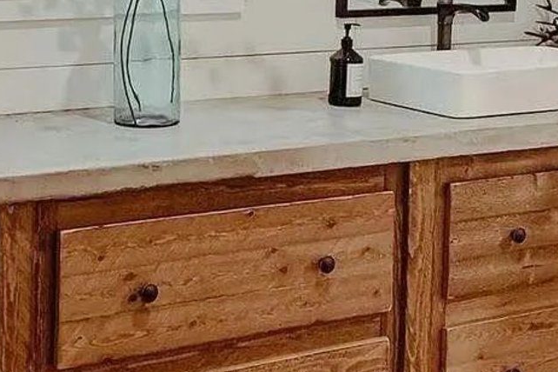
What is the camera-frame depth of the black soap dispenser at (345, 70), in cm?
321.5
